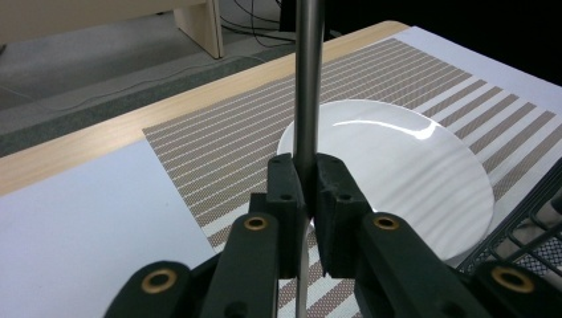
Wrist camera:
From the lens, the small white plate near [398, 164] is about 29.4 centimetres away.
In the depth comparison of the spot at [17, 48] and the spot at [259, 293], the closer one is the spot at [259, 293].
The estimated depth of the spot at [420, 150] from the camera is 30.8 centimetres.
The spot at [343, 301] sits 21.0 centimetres from the camera.
